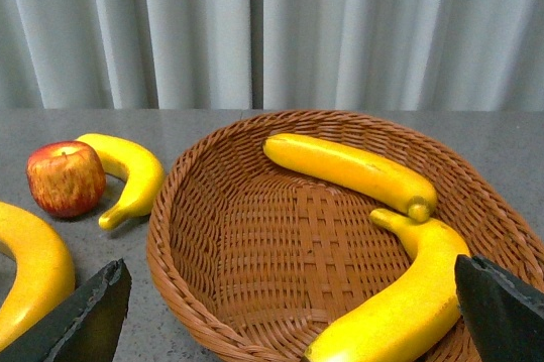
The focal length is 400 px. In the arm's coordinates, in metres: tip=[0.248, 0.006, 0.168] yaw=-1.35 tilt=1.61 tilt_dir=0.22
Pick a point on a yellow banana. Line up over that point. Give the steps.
Yellow banana: pixel (373, 341)
Going straight down, the gripper lands: below the picture
Gap right in the picture ≈ 0.054 m
Gap up in the picture ≈ 0.069 m
Picture right, in the arm's axes = (cos(yaw), sin(yaw)) = (cos(-1.35), sin(-1.35)) = (0.219, -0.976)
Picture up, in the arm's axes = (-sin(yaw), cos(yaw)) = (0.976, 0.219)
Move = gap right * picture right + gap up * picture up = 0.054 * (0.219, -0.976) + 0.069 * (0.976, 0.219) = (0.079, -0.038) m
Target = tip + move = (0.248, 0.006) + (0.079, -0.038) = (0.327, -0.032) m
Length of the move = sqrt(0.079^2 + (-0.038)^2) = 0.088 m
Lined up to begin with (within 0.02 m)? 0.088 >= 0.02, so no
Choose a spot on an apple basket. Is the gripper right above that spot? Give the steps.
Apple basket: pixel (263, 251)
Going straight down, the gripper lands: below the picture
Gap right in the picture ≈ 0.001 m
Gap up in the picture ≈ 0.185 m
Picture right, in the arm's axes = (cos(yaw), sin(yaw)) = (cos(-1.35), sin(-1.35)) = (0.219, -0.976)
Picture up, in the arm's axes = (-sin(yaw), cos(yaw)) = (0.976, 0.219)
Move = gap right * picture right + gap up * picture up = 0.001 * (0.219, -0.976) + 0.185 * (0.976, 0.219) = (0.181, 0.040) m
Target = tip + move = (0.248, 0.006) + (0.181, 0.040) = (0.429, 0.046) m
Length of the move = sqrt(0.181^2 + 0.040^2) = 0.185 m
Lined up (within 0.02 m)? 0.185 >= 0.02, so no
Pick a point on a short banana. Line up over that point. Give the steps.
Short banana: pixel (127, 160)
Going straight down, the gripper lands: below the picture
Gap right in the picture ≈ -0.139 m
Gap up in the picture ≈ 0.306 m
Picture right, in the arm's axes = (cos(yaw), sin(yaw)) = (cos(-1.35), sin(-1.35)) = (0.219, -0.976)
Picture up, in the arm's axes = (-sin(yaw), cos(yaw)) = (0.976, 0.219)
Move = gap right * picture right + gap up * picture up = -0.139 * (0.219, -0.976) + 0.306 * (0.976, 0.219) = (0.268, 0.203) m
Target = tip + move = (0.248, 0.006) + (0.268, 0.203) = (0.516, 0.209) m
Length of the move = sqrt(0.268^2 + 0.203^2) = 0.336 m
Lined up to begin with (within 0.02 m)? 0.336 >= 0.02, so no
